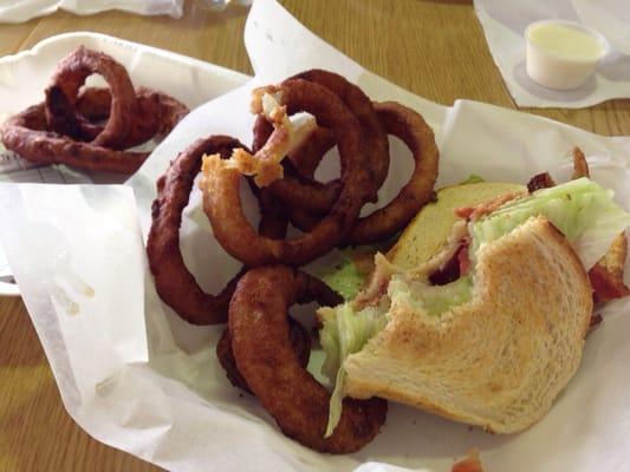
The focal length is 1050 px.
camera proximity the spot at pixel (521,4) vs the pile of onion rings at (270,250) = pile of onion rings at (270,250)
extra depth of the fried onion ring batter at (325,228) over the golden brown crust at (488,338) (millimeters) = 78
the plastic cup of sauce at (563,53) camera distance (millimeters) = 771
distance camera to the onion ring at (168,237) (millimeters) = 507
the spot at pixel (518,257) distance to camera (millimeters) = 459
the spot at pixel (596,172) depth value (millimeters) = 570
distance camera to the spot at pixel (190,319) (millimeters) = 513
the pile of onion rings at (270,250) distance from the plastic cup of sauce at (563,53) (millimeters) = 353
